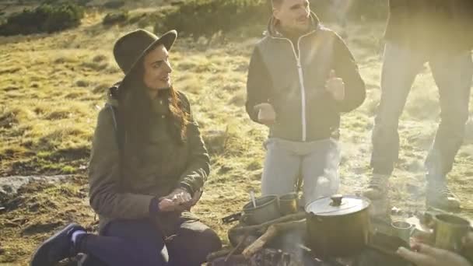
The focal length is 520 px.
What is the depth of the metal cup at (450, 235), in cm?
245.3
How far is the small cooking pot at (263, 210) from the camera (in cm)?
306.4
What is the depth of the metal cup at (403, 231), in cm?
276.0
